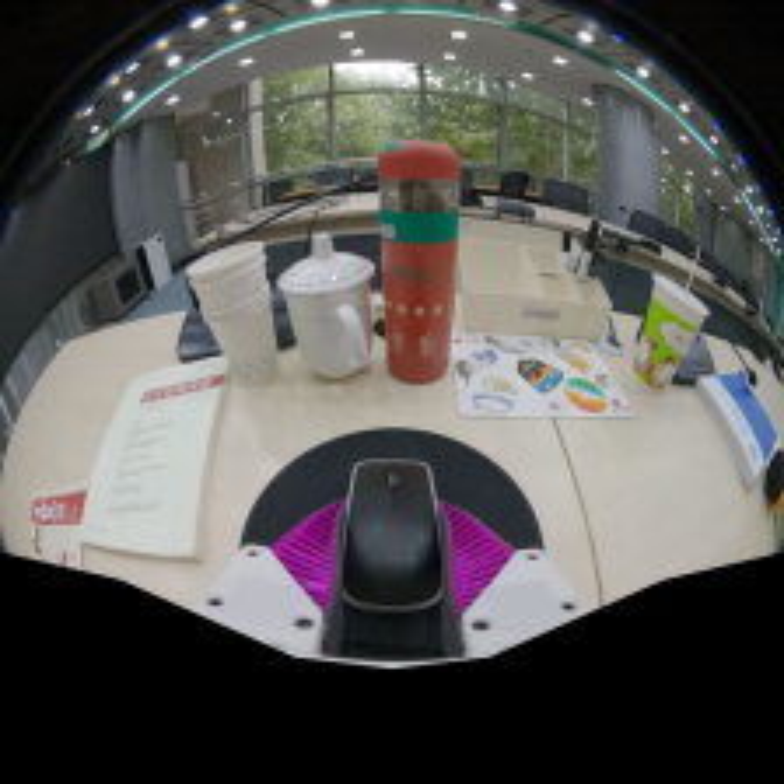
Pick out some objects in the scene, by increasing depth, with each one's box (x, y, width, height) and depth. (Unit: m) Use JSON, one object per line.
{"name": "red bottle", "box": [378, 140, 84, 245], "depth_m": 0.185}
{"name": "white paper cup", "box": [189, 242, 77, 42], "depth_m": 0.222}
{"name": "white lidded mug", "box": [280, 234, 94, 144], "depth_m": 0.238}
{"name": "white paper cup", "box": [192, 256, 78, 56], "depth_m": 0.241}
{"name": "white paper cup", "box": [203, 284, 70, 38], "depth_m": 0.262}
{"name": "white paper cup", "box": [203, 298, 73, 87], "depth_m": 0.277}
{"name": "sticker sheet", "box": [452, 329, 182, 91], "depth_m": 0.313}
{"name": "beige storage box", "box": [458, 238, 151, 102], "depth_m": 0.380}
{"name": "black office chair", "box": [500, 172, 28, 28], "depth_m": 1.994}
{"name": "black office chair", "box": [542, 178, 46, 36], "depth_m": 2.140}
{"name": "black office chair", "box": [262, 178, 32, 28], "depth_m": 3.448}

